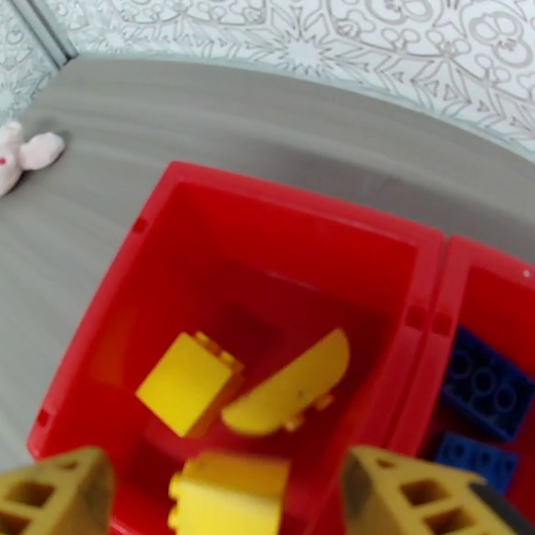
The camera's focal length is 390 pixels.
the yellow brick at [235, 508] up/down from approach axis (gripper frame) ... down by 1.7 inches
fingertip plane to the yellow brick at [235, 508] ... 0.4 inches
